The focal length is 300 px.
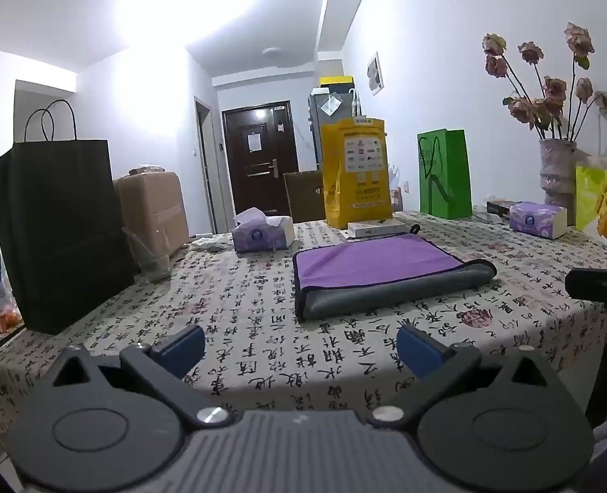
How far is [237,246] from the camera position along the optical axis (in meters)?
0.732

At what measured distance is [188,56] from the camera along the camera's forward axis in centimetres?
322.9

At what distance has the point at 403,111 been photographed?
6.565 feet

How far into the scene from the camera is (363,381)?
0.834 feet

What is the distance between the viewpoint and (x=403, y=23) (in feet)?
5.010

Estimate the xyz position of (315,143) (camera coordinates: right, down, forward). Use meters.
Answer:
(0.142, -1.233, 3.441)

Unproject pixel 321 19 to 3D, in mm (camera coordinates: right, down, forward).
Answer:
(208, -2537, 2651)

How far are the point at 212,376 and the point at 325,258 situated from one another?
34.6 centimetres

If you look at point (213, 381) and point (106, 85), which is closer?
point (213, 381)

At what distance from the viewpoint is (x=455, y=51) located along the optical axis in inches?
43.66

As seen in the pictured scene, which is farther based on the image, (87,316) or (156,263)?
(156,263)

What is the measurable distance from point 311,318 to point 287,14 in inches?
139.55

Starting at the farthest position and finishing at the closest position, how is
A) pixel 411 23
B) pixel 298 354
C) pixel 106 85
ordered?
pixel 106 85 > pixel 411 23 > pixel 298 354

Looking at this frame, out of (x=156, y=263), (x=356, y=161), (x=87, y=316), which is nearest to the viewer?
(x=87, y=316)

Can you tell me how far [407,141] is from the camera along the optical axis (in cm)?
205.0

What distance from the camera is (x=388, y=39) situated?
186.0cm

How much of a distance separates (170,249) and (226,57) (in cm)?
405.1

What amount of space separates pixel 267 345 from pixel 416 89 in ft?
6.383

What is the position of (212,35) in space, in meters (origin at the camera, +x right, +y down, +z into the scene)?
(-1.092, -2.575, 2.870)

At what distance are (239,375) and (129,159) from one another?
10.852ft

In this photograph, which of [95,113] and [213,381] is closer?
[213,381]

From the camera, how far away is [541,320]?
265 mm

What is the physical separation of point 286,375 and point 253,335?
93mm
